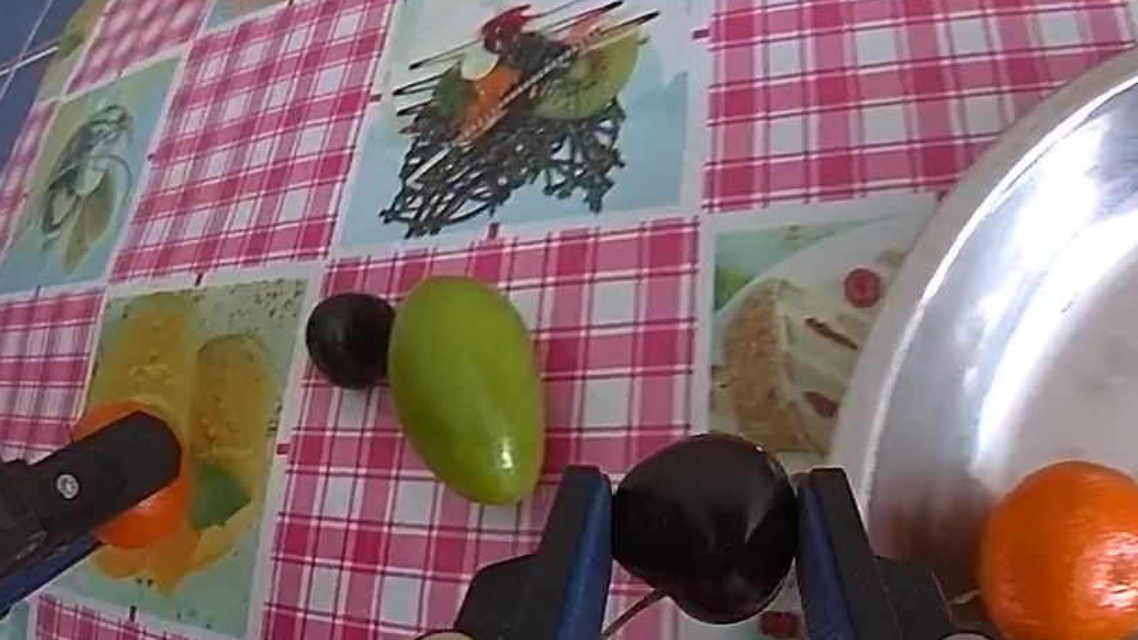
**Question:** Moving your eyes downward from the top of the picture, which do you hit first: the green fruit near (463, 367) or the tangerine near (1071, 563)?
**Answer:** the green fruit

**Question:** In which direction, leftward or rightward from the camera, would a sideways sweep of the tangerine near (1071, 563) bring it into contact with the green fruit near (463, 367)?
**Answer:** leftward

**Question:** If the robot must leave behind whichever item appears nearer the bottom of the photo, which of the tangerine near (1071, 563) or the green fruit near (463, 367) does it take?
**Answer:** the green fruit

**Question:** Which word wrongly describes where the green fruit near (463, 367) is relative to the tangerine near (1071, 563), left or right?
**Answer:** right

